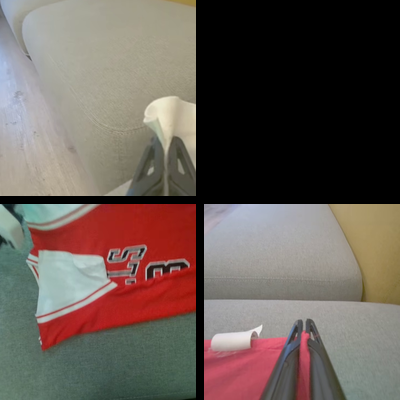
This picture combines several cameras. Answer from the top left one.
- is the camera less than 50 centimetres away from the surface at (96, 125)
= Yes
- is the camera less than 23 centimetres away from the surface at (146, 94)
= No
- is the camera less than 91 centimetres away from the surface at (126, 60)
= Yes
